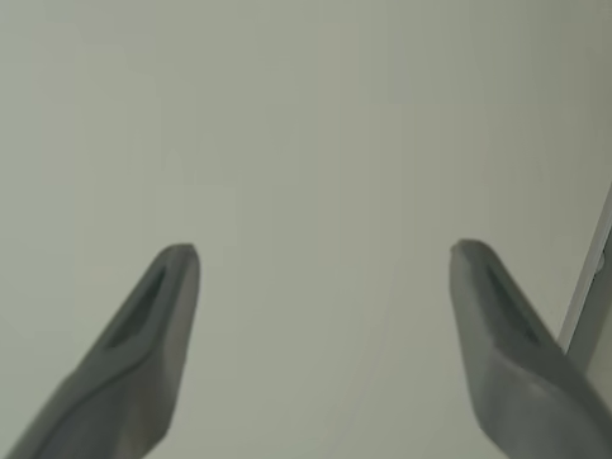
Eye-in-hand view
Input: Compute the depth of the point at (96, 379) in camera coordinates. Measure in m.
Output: about 0.079 metres
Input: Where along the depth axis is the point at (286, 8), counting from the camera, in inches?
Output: about 23.6 inches
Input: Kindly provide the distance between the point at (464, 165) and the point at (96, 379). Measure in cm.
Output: about 65.6 centimetres
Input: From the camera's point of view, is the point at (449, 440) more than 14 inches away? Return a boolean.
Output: true
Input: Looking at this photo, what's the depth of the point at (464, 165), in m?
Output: about 0.697 metres
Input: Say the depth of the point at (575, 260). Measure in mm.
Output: about 775 millimetres
